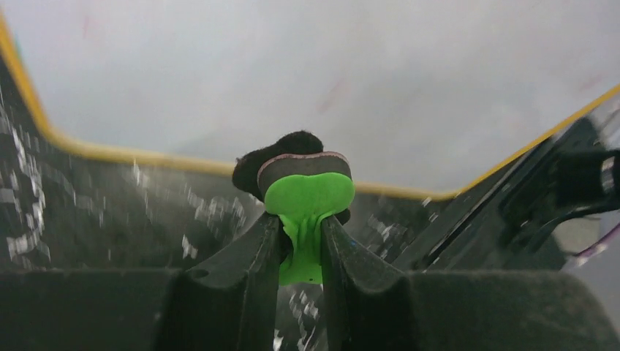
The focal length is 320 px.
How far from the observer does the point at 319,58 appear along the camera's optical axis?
0.565 ft

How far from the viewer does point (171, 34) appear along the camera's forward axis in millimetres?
154

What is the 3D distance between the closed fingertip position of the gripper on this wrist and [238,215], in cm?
12.1

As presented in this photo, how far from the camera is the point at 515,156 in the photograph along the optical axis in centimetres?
27.1

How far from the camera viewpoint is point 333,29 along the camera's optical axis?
0.159m

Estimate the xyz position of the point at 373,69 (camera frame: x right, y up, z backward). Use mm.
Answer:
(40, 63, -181)

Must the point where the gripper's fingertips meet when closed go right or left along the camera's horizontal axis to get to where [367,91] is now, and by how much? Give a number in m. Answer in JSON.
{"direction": "right", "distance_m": 0.041}

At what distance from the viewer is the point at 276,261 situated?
0.123 m

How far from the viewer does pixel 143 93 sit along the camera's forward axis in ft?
0.597

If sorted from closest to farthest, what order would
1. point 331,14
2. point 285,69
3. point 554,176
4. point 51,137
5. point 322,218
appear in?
point 322,218, point 331,14, point 285,69, point 51,137, point 554,176

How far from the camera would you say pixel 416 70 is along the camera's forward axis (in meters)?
0.184

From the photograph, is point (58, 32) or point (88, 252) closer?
point (58, 32)

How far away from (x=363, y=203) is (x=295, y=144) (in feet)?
0.594

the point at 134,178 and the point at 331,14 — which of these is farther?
the point at 134,178

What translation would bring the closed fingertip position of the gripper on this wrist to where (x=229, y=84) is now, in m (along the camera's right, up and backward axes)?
(-0.041, 0.072, -0.032)

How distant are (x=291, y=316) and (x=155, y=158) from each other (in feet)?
0.553

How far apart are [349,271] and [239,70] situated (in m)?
0.136

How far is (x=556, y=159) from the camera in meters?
0.369

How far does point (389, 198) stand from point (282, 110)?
0.154 meters

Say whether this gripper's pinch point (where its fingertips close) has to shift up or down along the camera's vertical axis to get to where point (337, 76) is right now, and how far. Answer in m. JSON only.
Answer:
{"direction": "up", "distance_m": 0.077}

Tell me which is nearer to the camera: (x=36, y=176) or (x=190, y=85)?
(x=190, y=85)

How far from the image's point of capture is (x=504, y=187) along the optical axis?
1.182ft

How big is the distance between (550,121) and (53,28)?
312 mm

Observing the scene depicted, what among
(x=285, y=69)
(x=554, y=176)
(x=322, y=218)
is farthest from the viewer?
(x=554, y=176)

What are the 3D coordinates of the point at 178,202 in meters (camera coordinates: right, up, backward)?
(-0.097, -0.018, -0.244)

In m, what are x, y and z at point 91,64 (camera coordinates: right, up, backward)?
(-0.111, 0.059, -0.163)

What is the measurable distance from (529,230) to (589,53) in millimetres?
241
